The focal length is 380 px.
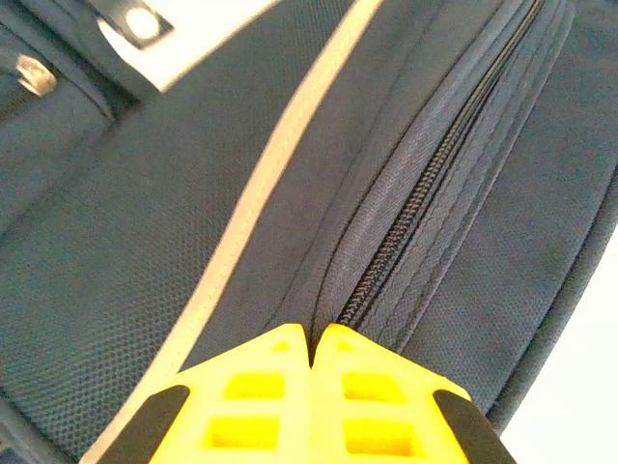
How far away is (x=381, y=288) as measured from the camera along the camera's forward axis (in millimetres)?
106

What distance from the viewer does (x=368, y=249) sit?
0.101 m

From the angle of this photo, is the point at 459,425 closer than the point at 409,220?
Yes

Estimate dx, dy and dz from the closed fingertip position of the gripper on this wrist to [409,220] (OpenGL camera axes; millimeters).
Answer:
(28, 38, -14)

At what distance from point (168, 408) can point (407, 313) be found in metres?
0.075

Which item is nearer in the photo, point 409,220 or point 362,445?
point 362,445

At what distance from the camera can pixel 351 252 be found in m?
0.098

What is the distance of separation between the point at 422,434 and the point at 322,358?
0.024m

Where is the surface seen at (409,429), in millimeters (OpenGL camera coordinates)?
(16, -30, -57)

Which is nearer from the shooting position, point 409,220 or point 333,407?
point 333,407

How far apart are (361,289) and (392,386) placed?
36 mm

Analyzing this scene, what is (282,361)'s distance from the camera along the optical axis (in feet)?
0.239

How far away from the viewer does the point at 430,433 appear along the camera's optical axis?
53 mm

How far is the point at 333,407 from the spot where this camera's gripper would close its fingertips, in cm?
3.5

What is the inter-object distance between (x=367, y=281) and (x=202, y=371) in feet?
0.167

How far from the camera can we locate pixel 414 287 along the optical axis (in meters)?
0.114

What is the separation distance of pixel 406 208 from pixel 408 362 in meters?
0.047

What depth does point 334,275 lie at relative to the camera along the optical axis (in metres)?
0.097

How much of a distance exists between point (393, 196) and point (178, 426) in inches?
2.93

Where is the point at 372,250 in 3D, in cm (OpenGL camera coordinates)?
(1.8, -0.5, -10.2)

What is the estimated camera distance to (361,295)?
0.334ft

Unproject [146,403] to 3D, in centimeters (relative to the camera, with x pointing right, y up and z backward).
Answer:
(-2.5, -2.7, -5.9)

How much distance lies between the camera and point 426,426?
0.055 m
